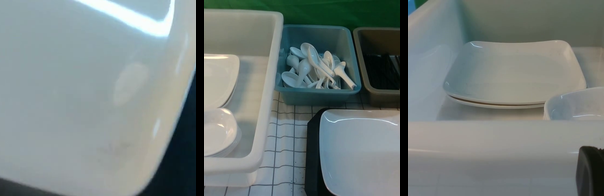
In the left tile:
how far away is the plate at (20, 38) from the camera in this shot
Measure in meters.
Around 0.297 m.

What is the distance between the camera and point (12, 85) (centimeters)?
Roughly 30.0 cm from the viewpoint.

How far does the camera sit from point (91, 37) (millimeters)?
301 mm from the camera.

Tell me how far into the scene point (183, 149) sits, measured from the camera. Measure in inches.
It's 12.4 in away.

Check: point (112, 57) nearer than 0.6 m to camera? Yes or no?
yes

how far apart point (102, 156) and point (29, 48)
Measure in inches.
The distance is about 3.6 in.

